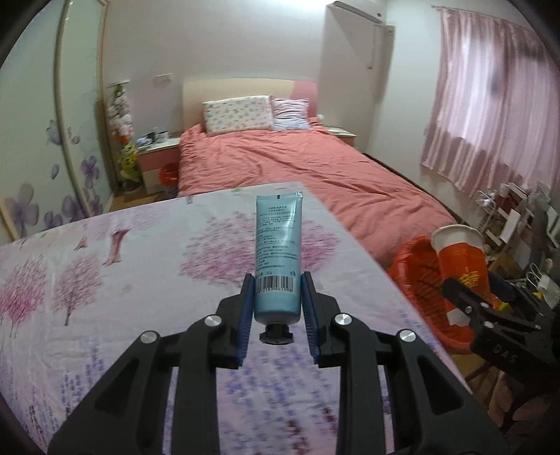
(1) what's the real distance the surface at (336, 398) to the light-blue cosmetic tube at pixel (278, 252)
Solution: approx 0.179 metres
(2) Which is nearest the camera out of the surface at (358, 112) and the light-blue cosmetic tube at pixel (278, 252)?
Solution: The light-blue cosmetic tube at pixel (278, 252), by the look of it.
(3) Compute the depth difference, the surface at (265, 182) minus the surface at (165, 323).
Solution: Close to 0.848 metres.
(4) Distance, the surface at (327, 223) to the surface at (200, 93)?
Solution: Best guess: 1.964 metres.
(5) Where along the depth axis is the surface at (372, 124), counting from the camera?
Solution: Roughly 2.691 metres.
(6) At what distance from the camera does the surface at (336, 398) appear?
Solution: That's 0.164 metres.
